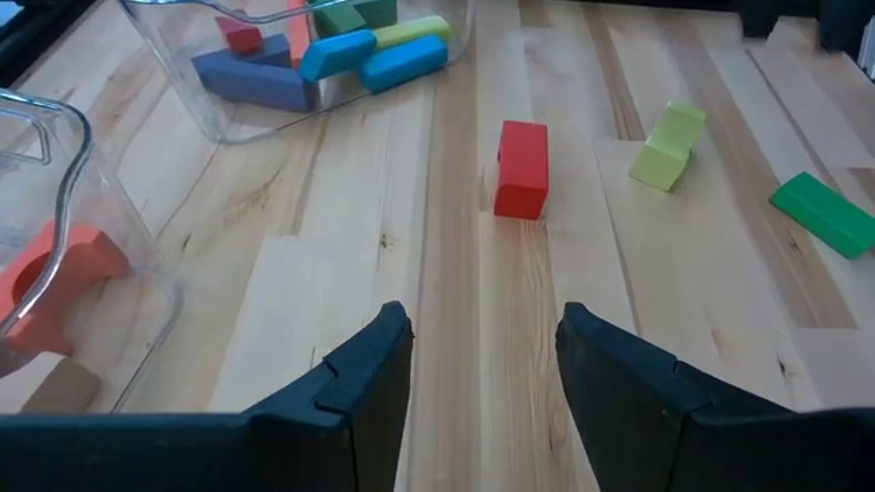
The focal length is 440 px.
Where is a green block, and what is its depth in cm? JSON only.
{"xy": [807, 198], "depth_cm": 29.2}
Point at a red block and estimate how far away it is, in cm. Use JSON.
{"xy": [524, 176], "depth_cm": 26.9}
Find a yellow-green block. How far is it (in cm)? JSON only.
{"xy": [393, 34], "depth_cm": 36.5}
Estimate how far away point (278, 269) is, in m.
0.257
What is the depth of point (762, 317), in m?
0.254
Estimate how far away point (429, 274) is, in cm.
26.1
